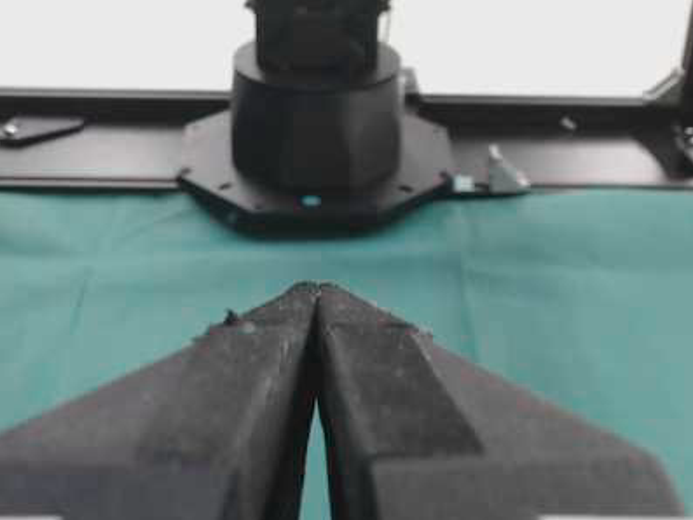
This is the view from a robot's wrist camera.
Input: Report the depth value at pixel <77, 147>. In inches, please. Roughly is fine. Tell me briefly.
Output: From the lens, pixel <77, 147> is about 29 in away.
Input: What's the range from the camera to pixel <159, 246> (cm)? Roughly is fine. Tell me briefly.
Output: The depth of pixel <159, 246> is 64 cm.
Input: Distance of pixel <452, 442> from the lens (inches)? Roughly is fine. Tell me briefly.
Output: Pixel <452, 442> is at a depth of 3 in.
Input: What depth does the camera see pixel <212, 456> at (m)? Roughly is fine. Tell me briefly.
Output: The camera is separated from pixel <212, 456> by 0.07 m.
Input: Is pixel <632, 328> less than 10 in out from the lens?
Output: No
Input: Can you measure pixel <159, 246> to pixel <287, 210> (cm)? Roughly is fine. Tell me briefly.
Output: In the real scene, pixel <159, 246> and pixel <287, 210> are separated by 8 cm, point to point.
